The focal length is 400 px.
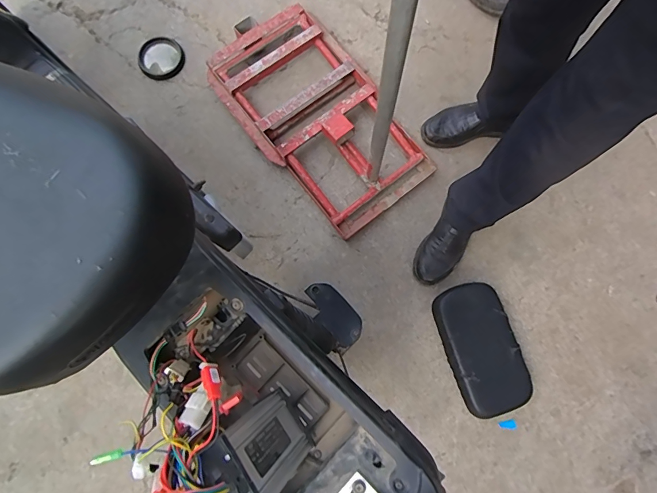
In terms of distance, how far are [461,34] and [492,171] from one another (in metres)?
0.534

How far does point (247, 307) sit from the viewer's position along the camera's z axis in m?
0.436

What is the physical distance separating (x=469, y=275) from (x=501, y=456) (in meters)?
0.422

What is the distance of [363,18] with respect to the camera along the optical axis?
1.135m

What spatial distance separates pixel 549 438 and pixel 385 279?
52.5 centimetres

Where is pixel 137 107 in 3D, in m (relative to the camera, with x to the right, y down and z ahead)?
(-0.513, -0.372, 1.072)

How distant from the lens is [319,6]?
1.132m

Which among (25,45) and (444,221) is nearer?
(25,45)

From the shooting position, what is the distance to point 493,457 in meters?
0.920

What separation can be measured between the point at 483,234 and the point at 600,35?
0.537 meters

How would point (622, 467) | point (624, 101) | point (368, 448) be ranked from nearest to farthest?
point (368, 448)
point (624, 101)
point (622, 467)

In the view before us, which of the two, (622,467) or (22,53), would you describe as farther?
(622,467)

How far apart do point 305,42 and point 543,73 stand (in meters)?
0.600

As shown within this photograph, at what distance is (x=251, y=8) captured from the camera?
1129mm

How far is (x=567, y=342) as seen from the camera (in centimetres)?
96.6

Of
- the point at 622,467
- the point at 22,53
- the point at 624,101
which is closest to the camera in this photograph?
the point at 624,101

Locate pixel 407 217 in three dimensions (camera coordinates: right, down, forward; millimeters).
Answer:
(203, -73, 1024)

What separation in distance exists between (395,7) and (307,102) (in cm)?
57.2

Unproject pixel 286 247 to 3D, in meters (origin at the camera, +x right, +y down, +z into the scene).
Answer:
(-0.106, 0.004, 1.013)

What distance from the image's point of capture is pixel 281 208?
1.026 m

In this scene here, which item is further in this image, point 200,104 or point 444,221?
point 200,104

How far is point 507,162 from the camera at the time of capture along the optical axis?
2.545 ft

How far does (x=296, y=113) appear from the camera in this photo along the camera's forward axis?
104.7 centimetres
